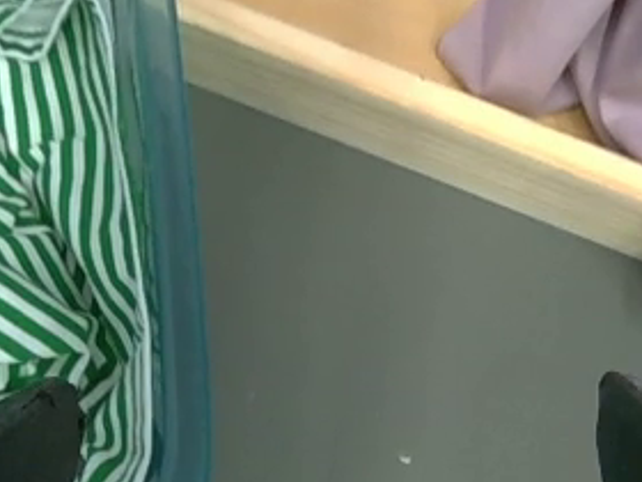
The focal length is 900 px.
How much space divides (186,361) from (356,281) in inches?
4.73

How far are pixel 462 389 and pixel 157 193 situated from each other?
16.0cm

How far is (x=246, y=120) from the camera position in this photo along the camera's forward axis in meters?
0.398

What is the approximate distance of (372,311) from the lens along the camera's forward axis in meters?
0.381

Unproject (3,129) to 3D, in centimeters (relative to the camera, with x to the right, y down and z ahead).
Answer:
(-12.8, -4.5, 36.3)

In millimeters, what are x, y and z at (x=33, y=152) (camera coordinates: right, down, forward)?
(-116, -35, 363)

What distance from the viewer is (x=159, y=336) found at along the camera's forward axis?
0.940 feet

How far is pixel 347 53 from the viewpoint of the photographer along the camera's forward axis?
14.09 inches

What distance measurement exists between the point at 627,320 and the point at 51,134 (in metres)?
0.261

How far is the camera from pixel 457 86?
1.358 ft

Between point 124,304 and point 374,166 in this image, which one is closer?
point 124,304

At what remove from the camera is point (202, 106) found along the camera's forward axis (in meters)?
0.396

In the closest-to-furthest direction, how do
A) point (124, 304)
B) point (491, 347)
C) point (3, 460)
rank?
1. point (3, 460)
2. point (124, 304)
3. point (491, 347)

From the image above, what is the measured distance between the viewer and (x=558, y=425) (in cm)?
37.9

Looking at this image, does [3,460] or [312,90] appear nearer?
[3,460]

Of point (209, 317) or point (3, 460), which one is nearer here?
point (3, 460)

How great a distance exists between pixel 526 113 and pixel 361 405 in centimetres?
15.0

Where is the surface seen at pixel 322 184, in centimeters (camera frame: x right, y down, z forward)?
(0.1, -2.4, 39.4)

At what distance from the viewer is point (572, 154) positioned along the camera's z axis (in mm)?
360

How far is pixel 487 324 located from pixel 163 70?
0.577ft

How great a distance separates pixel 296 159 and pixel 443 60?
8.4 cm

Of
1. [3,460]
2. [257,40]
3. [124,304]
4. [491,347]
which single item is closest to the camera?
[3,460]

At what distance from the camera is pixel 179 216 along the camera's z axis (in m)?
0.294
